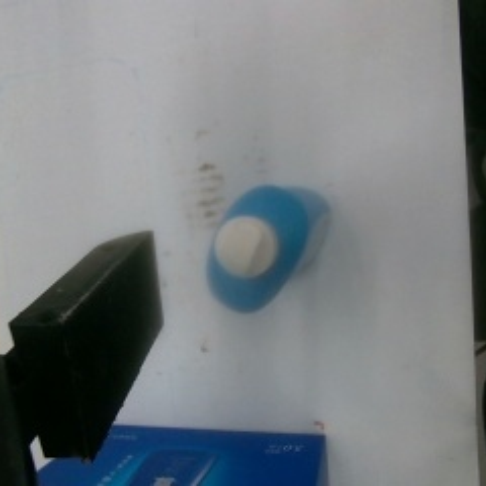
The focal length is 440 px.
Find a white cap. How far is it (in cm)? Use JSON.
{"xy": [246, 246], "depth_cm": 22.5}
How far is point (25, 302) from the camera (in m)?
0.480
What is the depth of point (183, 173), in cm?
43.4
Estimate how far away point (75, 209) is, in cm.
45.8
